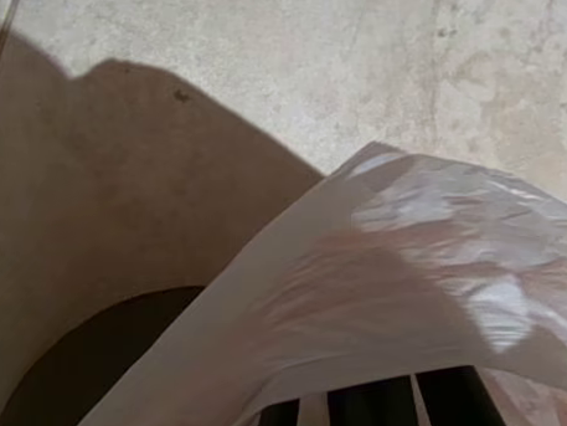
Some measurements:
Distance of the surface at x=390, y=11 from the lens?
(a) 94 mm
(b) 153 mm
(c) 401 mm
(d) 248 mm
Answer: (c)
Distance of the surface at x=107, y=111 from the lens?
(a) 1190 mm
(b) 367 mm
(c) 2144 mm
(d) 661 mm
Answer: (b)
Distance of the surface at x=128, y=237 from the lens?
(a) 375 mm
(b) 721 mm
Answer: (a)
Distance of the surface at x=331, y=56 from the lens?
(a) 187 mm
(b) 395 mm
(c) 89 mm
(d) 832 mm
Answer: (b)
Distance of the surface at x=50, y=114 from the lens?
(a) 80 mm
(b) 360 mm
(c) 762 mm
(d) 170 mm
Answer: (b)
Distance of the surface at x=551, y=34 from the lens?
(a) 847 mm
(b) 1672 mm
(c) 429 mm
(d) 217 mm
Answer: (c)
